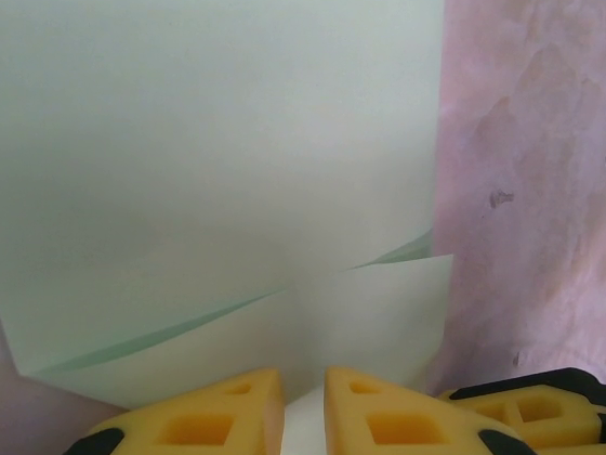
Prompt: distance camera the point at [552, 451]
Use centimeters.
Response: 8.4 cm, roughly.

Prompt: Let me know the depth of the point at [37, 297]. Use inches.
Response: Roughly 2.4 in.

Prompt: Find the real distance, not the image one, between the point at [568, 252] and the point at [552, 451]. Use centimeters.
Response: They're about 11.9 cm apart.

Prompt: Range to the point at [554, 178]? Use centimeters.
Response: Its depth is about 15.9 cm.

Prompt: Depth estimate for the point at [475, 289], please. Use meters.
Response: Depth: 0.138 m.

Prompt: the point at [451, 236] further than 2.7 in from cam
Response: yes

